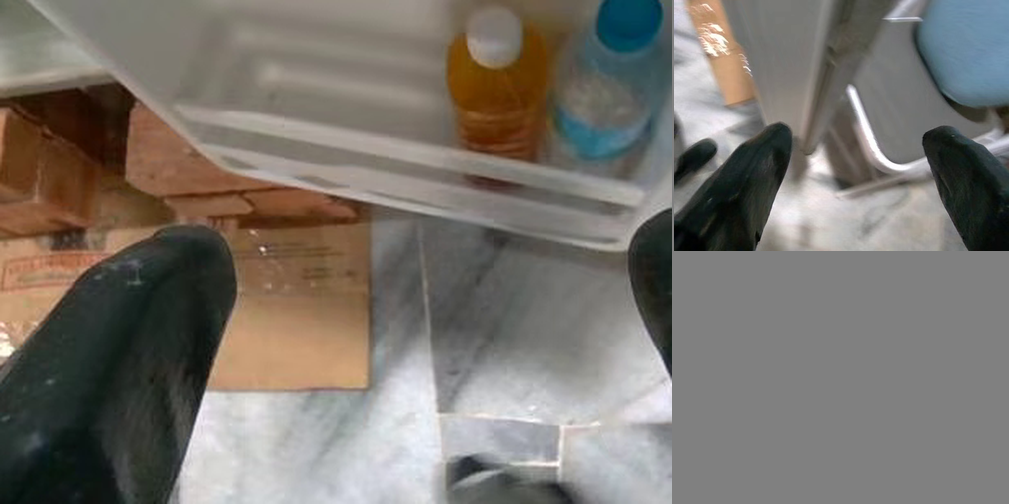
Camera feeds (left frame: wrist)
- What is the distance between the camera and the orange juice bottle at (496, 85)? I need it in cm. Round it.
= 41
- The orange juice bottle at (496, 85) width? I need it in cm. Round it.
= 6
